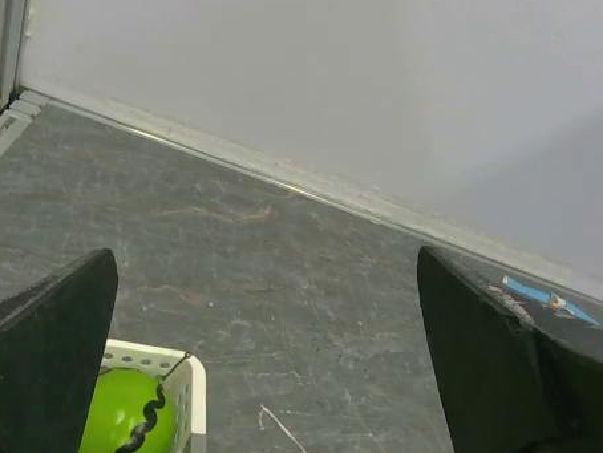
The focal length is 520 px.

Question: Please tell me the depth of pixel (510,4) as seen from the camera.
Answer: 26.4 inches.

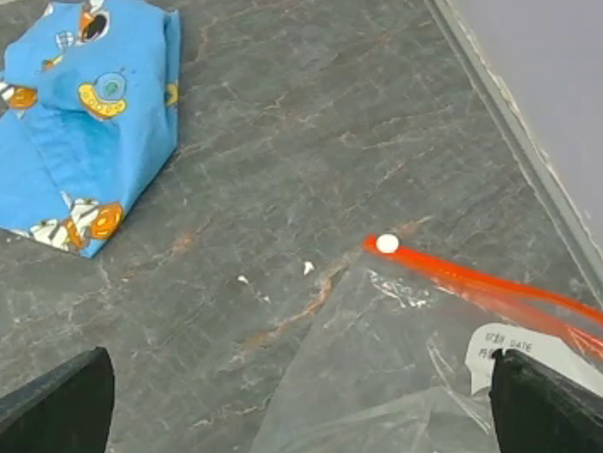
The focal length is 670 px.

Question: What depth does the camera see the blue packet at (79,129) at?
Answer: 22.0 inches.

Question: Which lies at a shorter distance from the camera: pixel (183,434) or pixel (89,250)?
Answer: Pixel (183,434).

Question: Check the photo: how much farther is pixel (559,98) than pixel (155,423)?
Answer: 3.3 inches.

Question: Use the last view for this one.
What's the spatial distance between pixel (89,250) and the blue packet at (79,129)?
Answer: 4.8 inches.

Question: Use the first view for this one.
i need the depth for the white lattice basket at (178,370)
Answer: 15.9 inches.

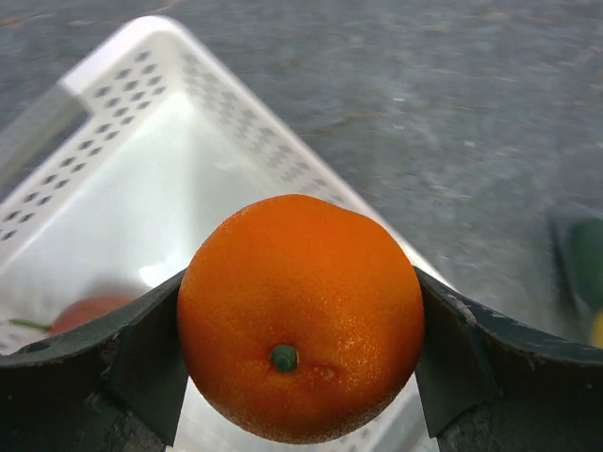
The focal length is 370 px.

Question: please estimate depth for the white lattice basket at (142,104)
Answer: 9.6 inches.

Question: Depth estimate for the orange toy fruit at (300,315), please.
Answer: 3.6 inches.

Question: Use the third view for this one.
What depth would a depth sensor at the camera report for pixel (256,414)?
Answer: 3.6 inches.

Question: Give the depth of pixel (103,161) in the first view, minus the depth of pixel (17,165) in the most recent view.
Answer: 18.6 inches.

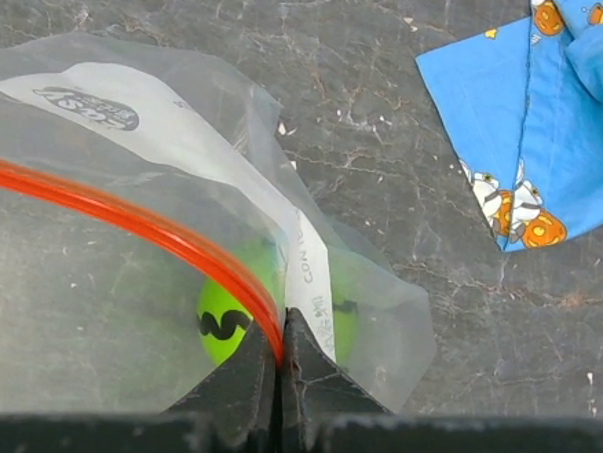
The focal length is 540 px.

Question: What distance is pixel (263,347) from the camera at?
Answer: 4.3 inches.

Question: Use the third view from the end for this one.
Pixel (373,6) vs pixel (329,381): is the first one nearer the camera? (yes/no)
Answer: No.

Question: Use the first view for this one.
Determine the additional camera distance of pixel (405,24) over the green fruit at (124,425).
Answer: 13.4 inches.

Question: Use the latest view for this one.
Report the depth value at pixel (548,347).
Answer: 15.2 inches.

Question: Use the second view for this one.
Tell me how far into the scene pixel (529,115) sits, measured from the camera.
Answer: 21.3 inches.

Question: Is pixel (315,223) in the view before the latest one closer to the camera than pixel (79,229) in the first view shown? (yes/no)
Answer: Yes.

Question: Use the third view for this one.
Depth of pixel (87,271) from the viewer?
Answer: 10.1 inches.

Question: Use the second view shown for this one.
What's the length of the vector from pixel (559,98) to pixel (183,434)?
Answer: 14.2 inches.

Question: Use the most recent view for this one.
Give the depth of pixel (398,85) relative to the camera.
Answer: 15.2 inches.

